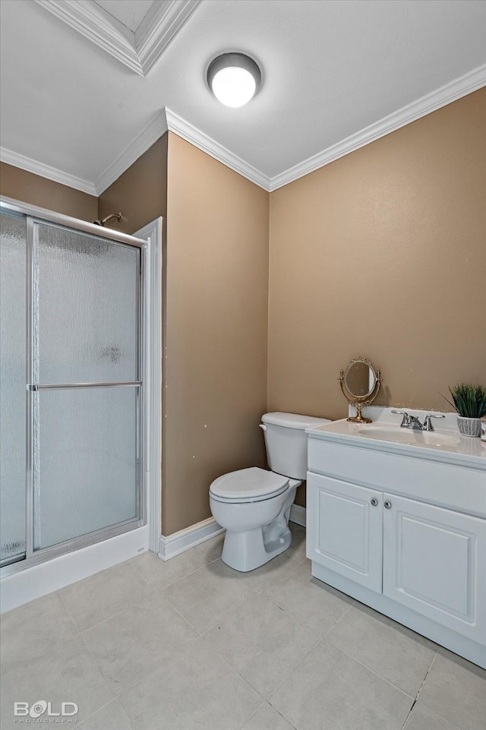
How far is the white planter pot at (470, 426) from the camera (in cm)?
145.0
